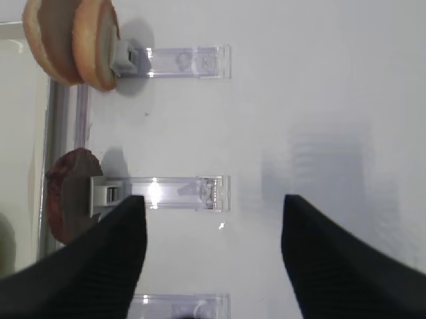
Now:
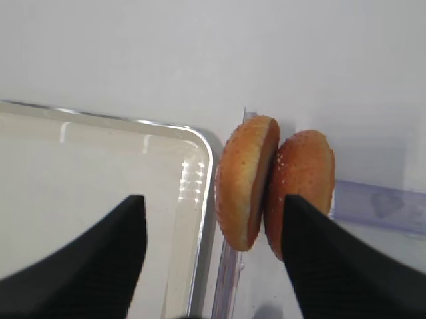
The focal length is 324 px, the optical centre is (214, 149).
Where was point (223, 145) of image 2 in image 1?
hidden
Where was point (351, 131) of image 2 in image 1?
[158, 14]
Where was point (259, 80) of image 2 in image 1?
out of view
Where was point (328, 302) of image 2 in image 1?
on the gripper
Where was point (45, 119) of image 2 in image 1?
out of view
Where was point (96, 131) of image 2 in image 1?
out of view
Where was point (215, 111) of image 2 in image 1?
hidden
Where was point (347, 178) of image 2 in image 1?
[158, 47]
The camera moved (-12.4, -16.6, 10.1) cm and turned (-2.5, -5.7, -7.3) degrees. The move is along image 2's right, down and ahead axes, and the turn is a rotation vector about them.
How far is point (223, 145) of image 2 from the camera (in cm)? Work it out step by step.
Same point in image 1: hidden, so can't triangulate
Depth: about 29.9 cm
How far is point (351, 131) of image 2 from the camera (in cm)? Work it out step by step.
Same point in image 1: (158, 14)
Lens distortion: small
With the camera's turn undone = (158, 14) rotated by (2.5, 5.7, 7.3) degrees = (208, -6)
Shift in x = 208 - 351 = -143 px
Pixels from centre = 208 - 214 = -6 px
Depth = (focal length * move right - pixels from centre * move ahead) / shift = (324 * (-12.4) - (-6) * 10.1) / (-143) = (-4017.6 - (-60.6)) / (-143) = -3957 / (-143) = 27.7 cm
